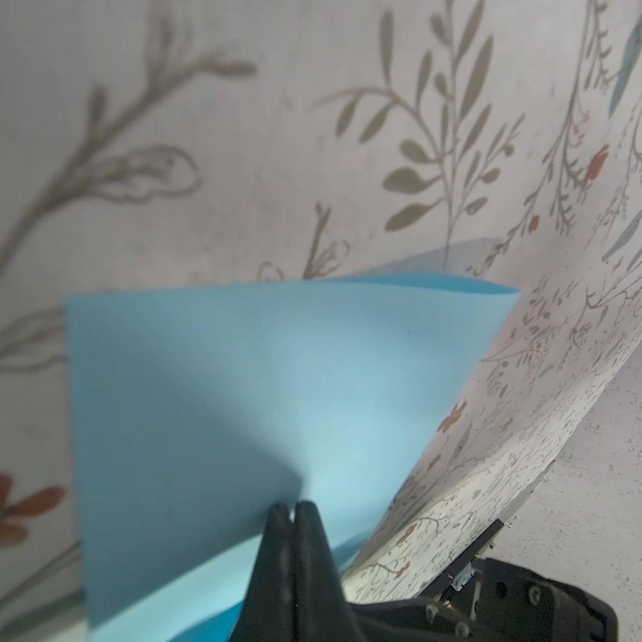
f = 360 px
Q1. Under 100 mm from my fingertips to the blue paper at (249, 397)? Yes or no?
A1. Yes

